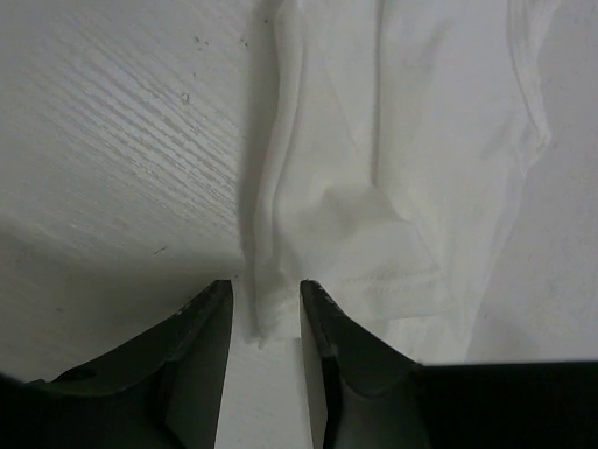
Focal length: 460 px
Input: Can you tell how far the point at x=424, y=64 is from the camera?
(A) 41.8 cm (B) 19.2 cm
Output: B
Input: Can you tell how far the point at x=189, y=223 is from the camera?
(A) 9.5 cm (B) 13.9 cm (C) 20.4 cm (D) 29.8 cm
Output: B
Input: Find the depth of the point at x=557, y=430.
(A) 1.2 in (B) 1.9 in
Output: A
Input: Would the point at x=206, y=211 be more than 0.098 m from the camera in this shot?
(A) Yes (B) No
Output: A
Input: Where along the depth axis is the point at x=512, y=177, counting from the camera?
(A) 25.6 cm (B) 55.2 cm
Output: A
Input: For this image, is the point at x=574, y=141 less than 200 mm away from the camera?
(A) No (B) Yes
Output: A
